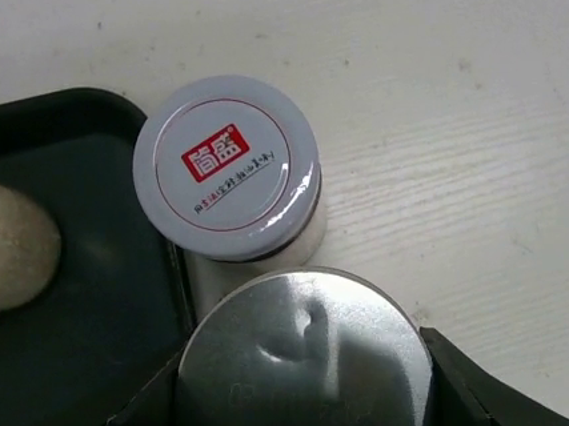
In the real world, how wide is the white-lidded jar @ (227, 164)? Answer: 61 mm.
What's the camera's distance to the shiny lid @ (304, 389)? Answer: 109 mm.
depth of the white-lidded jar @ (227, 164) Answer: 171 mm.
